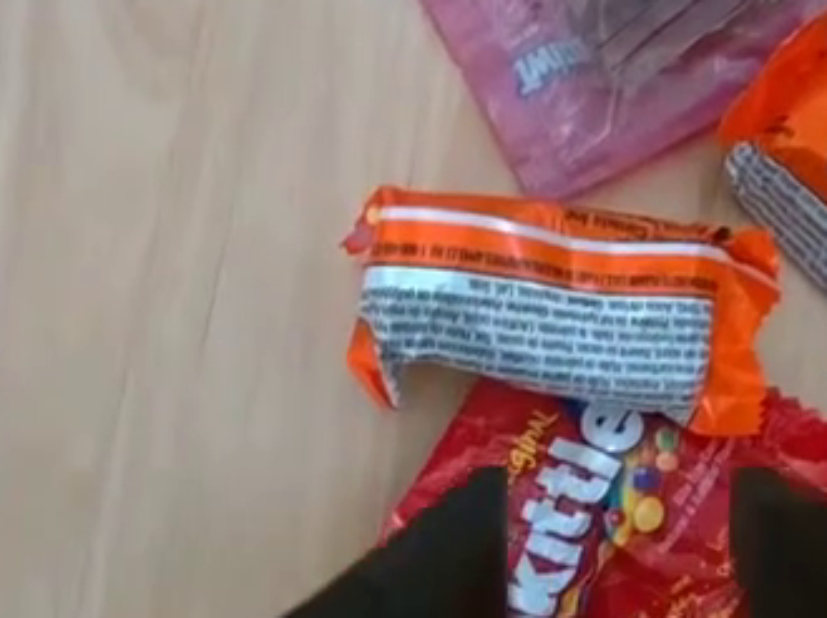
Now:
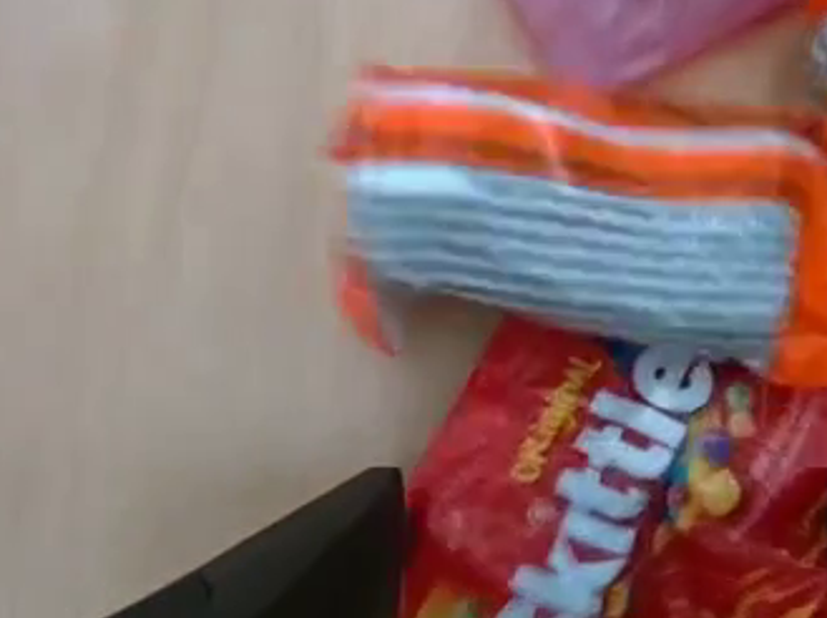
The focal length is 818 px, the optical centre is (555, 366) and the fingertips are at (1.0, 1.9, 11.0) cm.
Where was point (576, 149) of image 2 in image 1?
[538, 254]
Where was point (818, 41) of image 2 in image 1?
[730, 159]
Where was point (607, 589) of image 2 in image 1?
[561, 595]
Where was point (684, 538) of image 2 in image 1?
[623, 552]
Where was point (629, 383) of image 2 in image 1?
[578, 430]
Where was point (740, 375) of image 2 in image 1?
[665, 422]
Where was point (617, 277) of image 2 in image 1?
[570, 352]
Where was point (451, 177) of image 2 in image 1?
[441, 276]
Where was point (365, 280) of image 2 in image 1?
[374, 353]
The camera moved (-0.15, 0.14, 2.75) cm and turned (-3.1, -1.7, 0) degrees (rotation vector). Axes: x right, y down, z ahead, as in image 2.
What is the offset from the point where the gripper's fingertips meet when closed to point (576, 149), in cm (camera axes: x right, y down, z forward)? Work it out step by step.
Same point in image 1: (538, 254)
Lens distortion: small
Without the rotation = (538, 254) rotated by (3.1, 1.7, 0) degrees = (562, 209)
Disparity in y = 209 − 149 = 60 px
Pixels from centre = 209 − 366 = -157 px
Depth = (focal length × move down − pixels from centre × move ahead) / disparity = (818 × 0.14 − (-157) × 2.75) / 60 = (114.52 − (-431.75)) / 60 = 546.27 / 60 = 9.1 cm
Right of the camera = (x − centre x) × depth / focal length = (576 − 555) × 9.1 / 818 = 0.2 cm
Down from the camera = (y − centre y) × depth / focal length = (149 − 366) × 9.1 / 818 = -2.4 cm
From the fingertips = (right, down, depth) − fingertips = (0.2, -2.4, 9.1) − (1.0, 1.9, 11.0) = (-0.8, -4.3, -1.9) cm
Between the fingers? no
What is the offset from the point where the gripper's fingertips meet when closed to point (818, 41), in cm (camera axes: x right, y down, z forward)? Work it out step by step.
Same point in image 1: (730, 159)
Lens distortion: small
Without the rotation = (730, 159) rotated by (3.1, 1.7, 0) degrees = (758, 110)
Disparity in y = 110 − 41 = 69 px
Pixels from centre = 110 − 366 = -256 px
Depth = (focal length × move down − pixels from centre × move ahead) / disparity = (818 × 0.14 − (-256) × 2.75) / 69 = (114.52 − (-704)) / 69 = 818.52 / 69 = 11.9 cm
Right of the camera = (x − centre x) × depth / focal length = (818 − 555) × 11.9 / 818 = 3.8 cm
Down from the camera = (y − centre y) × depth / focal length = (41 − 366) × 11.9 / 818 = -4.7 cm
From the fingertips = (right, down, depth) − fingertips = (3.8, -4.7, 11.9) − (1.0, 1.9, 11.0) = (2.8, -6.6, 0.9) cm
Between the fingers? no
